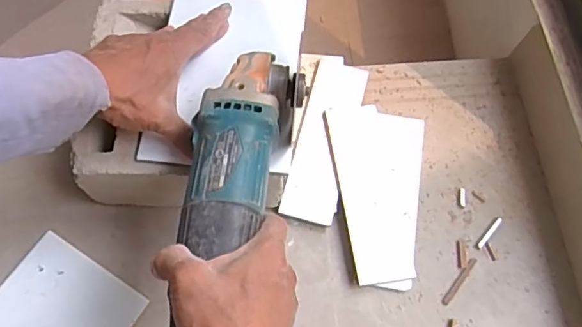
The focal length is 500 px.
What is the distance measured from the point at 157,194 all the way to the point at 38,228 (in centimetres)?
13.8

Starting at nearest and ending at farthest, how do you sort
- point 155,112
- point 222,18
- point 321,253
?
point 155,112
point 222,18
point 321,253

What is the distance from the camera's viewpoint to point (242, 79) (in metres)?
0.405

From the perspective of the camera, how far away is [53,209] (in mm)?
539

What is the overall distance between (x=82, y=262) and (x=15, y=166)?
0.142 metres

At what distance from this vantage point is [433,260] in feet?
1.711

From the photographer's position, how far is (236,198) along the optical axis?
1.183ft

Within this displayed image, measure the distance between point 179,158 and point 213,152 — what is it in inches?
3.40

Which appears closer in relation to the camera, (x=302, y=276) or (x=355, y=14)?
(x=302, y=276)

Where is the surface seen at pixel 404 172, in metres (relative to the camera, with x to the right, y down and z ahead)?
(0.126, 0.010, 0.556)

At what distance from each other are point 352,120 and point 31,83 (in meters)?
0.337

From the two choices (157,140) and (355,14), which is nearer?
(157,140)

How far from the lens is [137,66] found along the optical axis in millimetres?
411

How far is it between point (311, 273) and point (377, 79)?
0.248m

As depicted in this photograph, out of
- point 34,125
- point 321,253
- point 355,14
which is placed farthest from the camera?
point 355,14

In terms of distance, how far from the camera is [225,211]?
353mm

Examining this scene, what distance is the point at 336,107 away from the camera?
574 millimetres

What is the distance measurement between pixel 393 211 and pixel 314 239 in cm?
8.9

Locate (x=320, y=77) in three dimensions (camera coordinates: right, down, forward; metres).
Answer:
(0.034, -0.102, 0.592)

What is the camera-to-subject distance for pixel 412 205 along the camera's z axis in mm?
543

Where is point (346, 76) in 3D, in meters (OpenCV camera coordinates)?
(0.066, -0.103, 0.593)

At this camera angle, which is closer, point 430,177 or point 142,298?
point 142,298

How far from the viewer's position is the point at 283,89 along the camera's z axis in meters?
0.422
